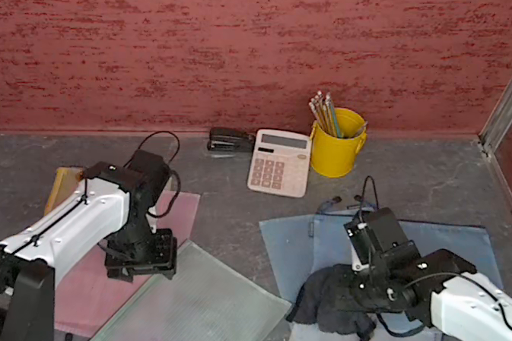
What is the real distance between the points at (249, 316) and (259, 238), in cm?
16.6
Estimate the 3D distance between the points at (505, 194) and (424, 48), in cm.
38.6
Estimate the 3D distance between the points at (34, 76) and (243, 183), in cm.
48.6
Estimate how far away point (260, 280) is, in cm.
100.5
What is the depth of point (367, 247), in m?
0.689
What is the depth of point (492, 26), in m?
1.049
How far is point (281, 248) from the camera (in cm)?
105.1
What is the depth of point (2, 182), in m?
1.149
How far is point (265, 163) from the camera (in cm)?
115.8
